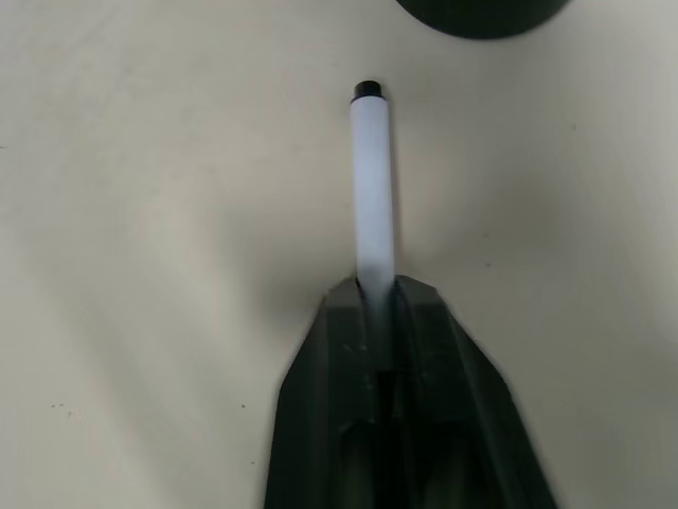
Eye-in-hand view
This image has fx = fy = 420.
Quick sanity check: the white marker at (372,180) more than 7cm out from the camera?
Yep.
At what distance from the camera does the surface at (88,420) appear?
About 10.2cm.
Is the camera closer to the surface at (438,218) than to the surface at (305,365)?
Nope.
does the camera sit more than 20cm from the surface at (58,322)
Nope.
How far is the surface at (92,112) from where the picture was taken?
About 11.3cm.
